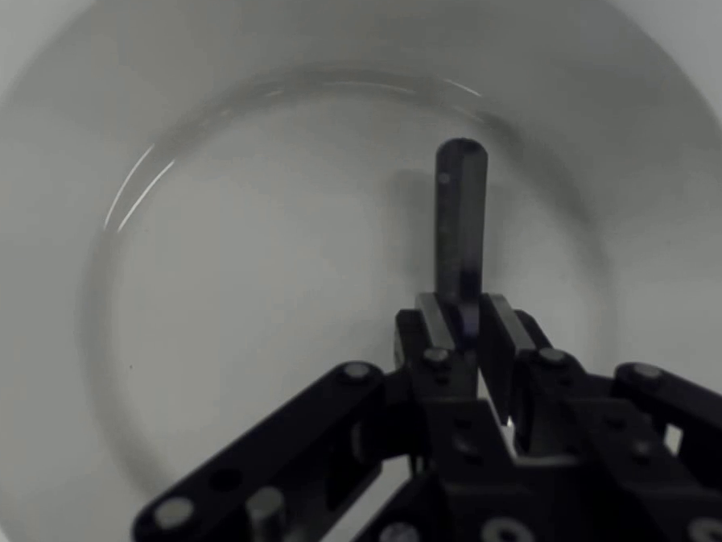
Give an estimate of the overall length of the dark handle located at <461, 217>. Use millimeters.
=> 53
Edge to edge, how wide is the dark handle located at <461, 217> (millimeters)?
=> 14
Where along the depth axis is the dark handle located at <461, 217>, counting from the camera (millimeters)?
=> 166
If you stretched a string from the round white plate located at <27, 265> straight to the dark handle located at <461, 217>, how long would it be (millimeters)?
=> 141
How far is the round white plate located at <27, 265> from me, looking through this camera (millimeters)?
=> 181
